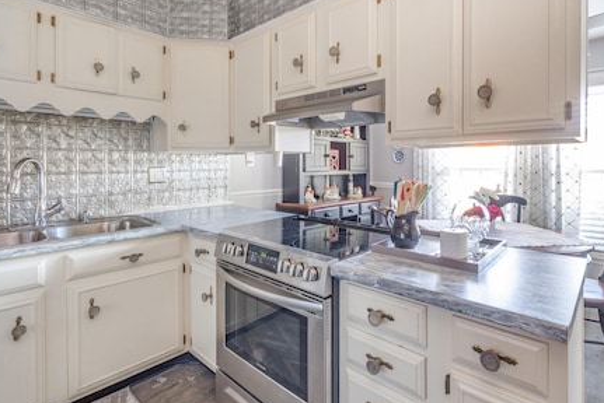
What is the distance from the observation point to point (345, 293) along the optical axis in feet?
4.36

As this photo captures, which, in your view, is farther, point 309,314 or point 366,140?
point 366,140

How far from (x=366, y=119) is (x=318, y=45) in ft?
1.67

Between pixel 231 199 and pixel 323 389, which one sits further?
pixel 231 199

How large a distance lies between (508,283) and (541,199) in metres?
2.90

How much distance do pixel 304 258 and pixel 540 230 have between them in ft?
7.78

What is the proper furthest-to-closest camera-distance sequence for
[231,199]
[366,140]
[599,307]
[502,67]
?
[366,140] → [231,199] → [599,307] → [502,67]

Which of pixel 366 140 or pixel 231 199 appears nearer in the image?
pixel 231 199

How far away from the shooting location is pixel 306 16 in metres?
1.86

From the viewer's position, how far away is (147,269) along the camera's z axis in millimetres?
2196

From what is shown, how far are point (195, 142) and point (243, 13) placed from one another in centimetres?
101

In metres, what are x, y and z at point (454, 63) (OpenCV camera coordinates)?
(0.65, -0.58, 1.28)

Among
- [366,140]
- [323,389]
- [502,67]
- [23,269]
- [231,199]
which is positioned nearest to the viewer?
[502,67]

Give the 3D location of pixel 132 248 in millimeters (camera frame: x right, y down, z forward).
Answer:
(-973, 258, 2126)

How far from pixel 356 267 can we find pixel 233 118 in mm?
1640

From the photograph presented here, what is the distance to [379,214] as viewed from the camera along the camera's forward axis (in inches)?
88.0

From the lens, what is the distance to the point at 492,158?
3.69 meters

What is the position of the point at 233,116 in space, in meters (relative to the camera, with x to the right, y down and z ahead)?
(-0.48, -0.64, 2.48)

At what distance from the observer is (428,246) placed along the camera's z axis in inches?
57.9

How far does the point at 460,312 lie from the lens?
99 cm

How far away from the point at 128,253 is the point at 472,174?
365 cm

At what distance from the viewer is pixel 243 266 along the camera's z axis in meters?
1.78

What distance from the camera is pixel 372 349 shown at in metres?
1.24
